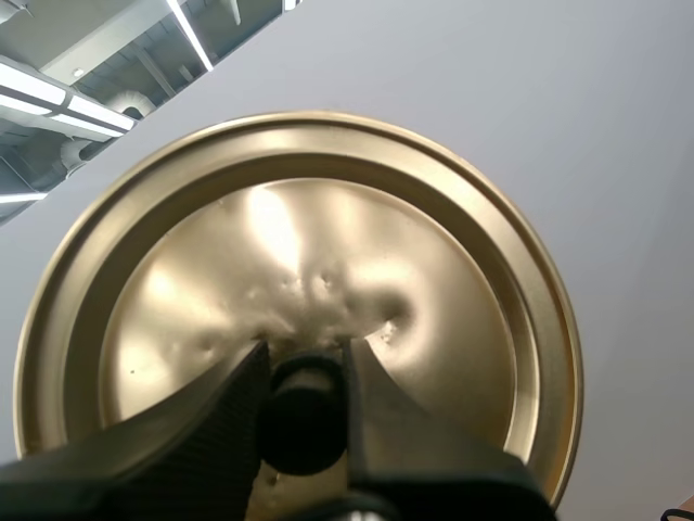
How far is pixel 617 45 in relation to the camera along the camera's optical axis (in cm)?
43.9

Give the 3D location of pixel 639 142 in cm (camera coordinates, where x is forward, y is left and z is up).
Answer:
(45.6, -31.1, 12.7)

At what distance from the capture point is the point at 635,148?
1.500 ft

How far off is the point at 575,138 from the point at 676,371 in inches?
12.91

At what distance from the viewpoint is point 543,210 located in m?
0.455

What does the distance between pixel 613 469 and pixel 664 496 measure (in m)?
0.083

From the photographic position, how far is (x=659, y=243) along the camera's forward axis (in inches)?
19.07

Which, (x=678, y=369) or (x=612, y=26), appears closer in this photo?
(x=612, y=26)

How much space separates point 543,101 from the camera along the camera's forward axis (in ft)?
1.442

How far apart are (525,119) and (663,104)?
0.515ft

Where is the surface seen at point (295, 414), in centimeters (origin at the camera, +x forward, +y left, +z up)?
(10.9, 1.5, -4.0)

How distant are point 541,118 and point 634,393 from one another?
1.178ft

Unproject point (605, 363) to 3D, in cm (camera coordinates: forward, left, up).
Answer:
(50.5, -30.3, -12.5)

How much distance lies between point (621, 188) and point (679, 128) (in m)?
0.089

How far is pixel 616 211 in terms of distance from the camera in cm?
46.8

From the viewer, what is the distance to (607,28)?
17.28 inches

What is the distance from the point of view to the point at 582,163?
45.2cm

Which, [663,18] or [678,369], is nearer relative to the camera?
[663,18]

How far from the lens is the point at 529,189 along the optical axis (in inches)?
17.66

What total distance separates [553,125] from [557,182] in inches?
2.38
